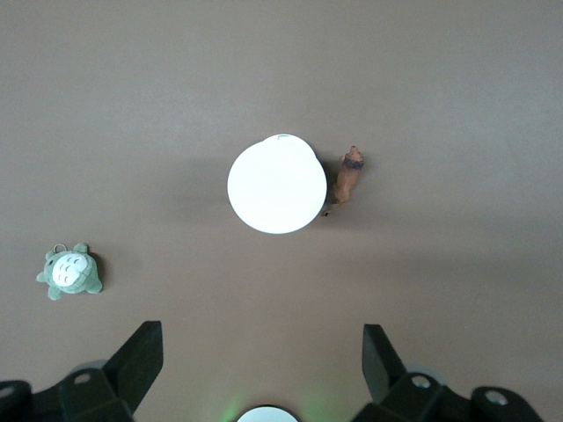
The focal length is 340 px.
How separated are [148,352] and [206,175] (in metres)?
0.509

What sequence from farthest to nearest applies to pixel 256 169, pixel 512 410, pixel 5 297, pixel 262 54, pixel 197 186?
pixel 5 297, pixel 197 186, pixel 262 54, pixel 256 169, pixel 512 410

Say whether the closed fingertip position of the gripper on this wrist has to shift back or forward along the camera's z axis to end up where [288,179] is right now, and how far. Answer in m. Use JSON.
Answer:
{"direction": "forward", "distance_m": 0.236}

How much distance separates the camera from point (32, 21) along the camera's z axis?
0.590 m

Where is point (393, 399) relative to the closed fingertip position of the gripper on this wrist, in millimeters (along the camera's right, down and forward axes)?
(42, -9, -68)

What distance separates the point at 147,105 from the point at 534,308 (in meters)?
0.805

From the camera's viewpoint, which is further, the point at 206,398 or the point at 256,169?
the point at 206,398

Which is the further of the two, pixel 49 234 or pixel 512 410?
pixel 49 234

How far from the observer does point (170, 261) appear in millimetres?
651

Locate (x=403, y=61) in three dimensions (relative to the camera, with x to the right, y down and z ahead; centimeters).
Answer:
(20.2, -26.0, 57.6)

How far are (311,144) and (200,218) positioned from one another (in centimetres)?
24.6

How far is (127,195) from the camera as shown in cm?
63.4

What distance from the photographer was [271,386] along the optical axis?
68.4 cm

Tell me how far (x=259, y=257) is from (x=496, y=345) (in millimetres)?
486

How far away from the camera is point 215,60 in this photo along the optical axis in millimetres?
588

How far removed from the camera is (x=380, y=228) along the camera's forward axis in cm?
62.4

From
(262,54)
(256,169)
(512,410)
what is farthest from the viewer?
(262,54)

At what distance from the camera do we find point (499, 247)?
0.619 meters

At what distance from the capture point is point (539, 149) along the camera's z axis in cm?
58.9

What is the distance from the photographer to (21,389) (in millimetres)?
99

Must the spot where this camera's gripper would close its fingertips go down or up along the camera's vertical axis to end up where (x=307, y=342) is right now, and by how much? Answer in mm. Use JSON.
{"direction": "down", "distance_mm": 188}

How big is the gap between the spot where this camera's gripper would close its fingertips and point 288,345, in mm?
540

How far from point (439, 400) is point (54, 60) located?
29.55 inches

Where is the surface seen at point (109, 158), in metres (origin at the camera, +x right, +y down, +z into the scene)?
(-0.322, -0.103, 0.624)

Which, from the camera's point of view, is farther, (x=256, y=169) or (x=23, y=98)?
(x=23, y=98)

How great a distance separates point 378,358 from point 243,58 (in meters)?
0.573

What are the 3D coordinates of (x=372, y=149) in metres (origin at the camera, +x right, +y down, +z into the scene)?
(0.156, -0.115, 0.602)
